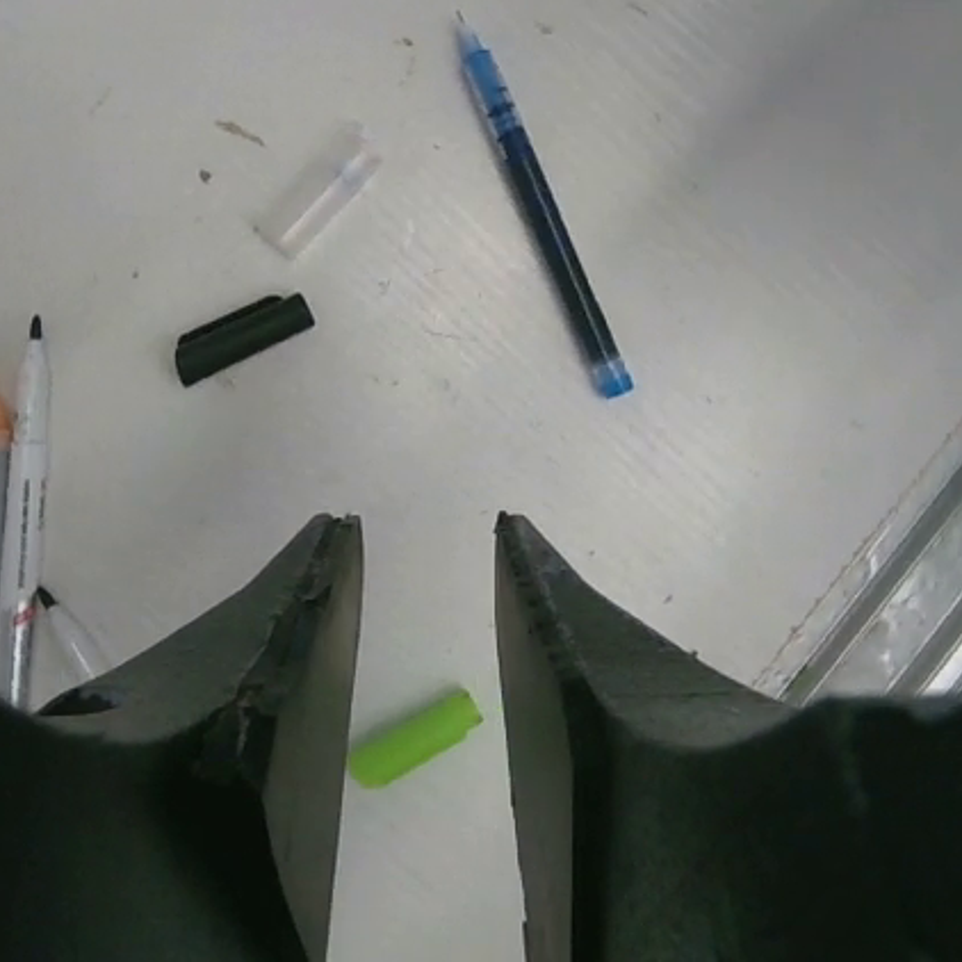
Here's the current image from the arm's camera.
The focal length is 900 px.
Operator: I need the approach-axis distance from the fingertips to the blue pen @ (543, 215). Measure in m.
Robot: 0.136
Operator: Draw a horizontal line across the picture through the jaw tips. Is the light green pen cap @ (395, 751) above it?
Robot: no
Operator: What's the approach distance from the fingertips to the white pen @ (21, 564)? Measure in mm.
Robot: 46
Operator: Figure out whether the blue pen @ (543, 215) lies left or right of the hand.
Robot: right
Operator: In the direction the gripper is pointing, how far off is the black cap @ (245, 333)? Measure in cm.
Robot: 10.0
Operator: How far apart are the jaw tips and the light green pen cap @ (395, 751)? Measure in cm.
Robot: 14.0
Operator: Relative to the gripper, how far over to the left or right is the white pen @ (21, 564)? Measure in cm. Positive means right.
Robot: -11.4
